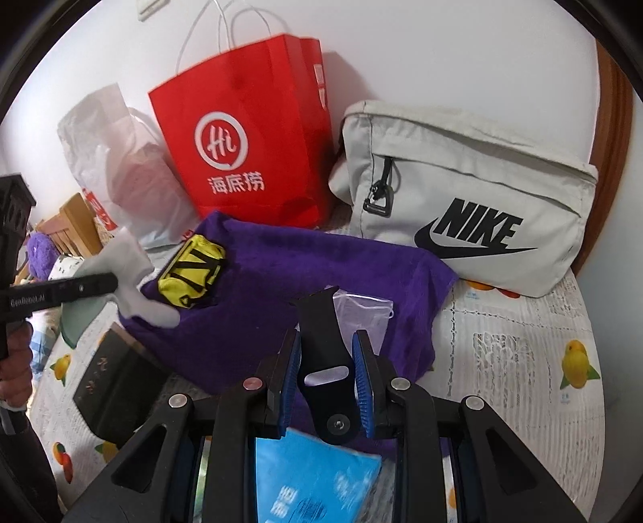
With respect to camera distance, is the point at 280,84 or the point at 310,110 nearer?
the point at 280,84

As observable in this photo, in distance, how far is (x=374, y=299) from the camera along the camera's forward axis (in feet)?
0.820

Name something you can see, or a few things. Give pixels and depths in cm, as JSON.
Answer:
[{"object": "black strap", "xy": [321, 334], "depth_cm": 12.8}, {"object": "purple towel", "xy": [305, 274], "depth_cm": 29.6}, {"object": "yellow pouch", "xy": [193, 265], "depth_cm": 30.0}]

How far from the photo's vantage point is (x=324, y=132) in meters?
0.300

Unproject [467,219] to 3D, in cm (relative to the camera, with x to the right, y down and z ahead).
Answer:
(14.0, -5.5, 21.5)

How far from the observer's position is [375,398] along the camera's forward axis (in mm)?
70

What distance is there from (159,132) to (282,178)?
0.355 m

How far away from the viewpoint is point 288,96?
21.6cm

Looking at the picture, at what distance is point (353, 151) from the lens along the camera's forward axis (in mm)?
256

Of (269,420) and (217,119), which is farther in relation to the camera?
(217,119)

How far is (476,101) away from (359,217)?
26.2 centimetres

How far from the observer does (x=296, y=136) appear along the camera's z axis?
253mm

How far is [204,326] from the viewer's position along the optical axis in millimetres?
261

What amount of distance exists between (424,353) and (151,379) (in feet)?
0.896

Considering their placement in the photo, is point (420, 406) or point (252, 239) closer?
point (420, 406)

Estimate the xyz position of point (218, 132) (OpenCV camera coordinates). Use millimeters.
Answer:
(-139, -180, 258)

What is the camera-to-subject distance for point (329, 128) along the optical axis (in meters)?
0.313

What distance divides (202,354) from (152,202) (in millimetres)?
280
